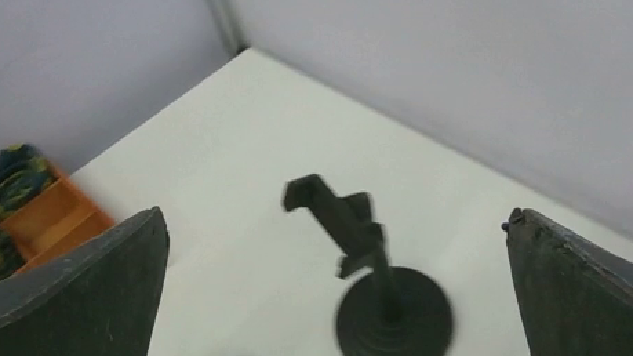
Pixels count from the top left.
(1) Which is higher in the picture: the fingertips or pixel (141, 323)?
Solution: the fingertips
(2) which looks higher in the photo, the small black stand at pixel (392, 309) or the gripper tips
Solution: the gripper tips
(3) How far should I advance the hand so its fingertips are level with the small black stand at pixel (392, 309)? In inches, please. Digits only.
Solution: 5.8
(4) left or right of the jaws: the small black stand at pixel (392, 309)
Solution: right
